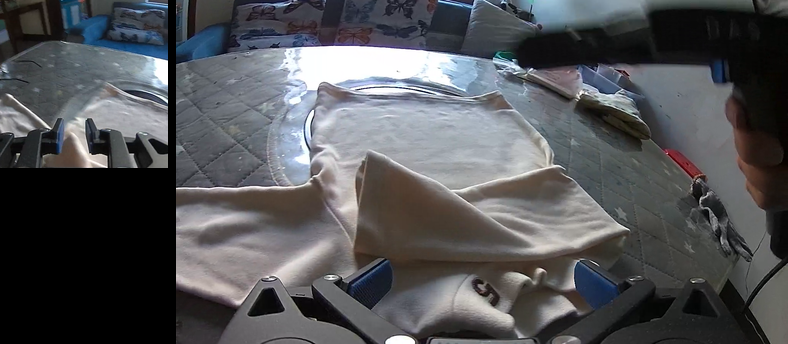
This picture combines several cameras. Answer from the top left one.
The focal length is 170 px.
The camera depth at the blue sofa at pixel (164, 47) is one hundred forty-eight centimetres.
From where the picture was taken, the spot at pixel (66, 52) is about seventy-two centimetres away.
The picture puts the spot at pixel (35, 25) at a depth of two hundred eighty-four centimetres.
